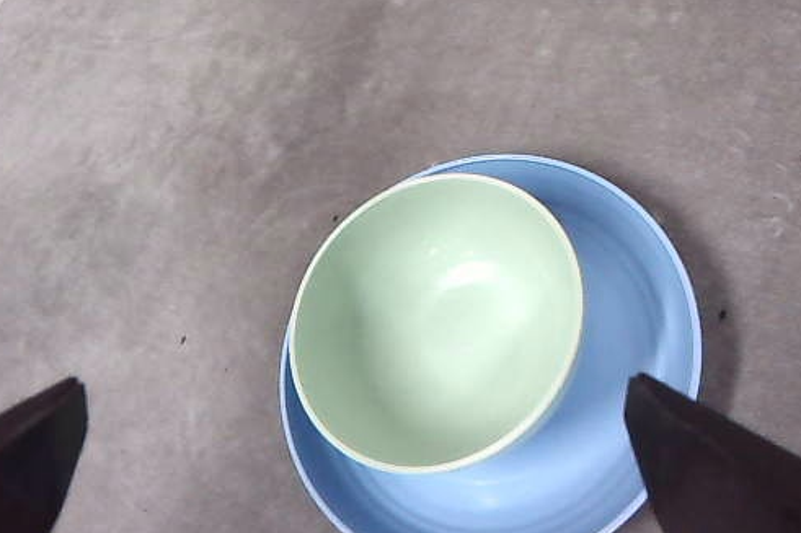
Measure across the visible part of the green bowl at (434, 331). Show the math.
True span ≈ 12.9 cm
Edge pixels: (435, 176), (435, 470)
Span in pixels = 470 - 176 = 294 px
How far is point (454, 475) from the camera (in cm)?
33.6
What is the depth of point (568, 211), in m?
0.36
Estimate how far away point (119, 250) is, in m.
0.52
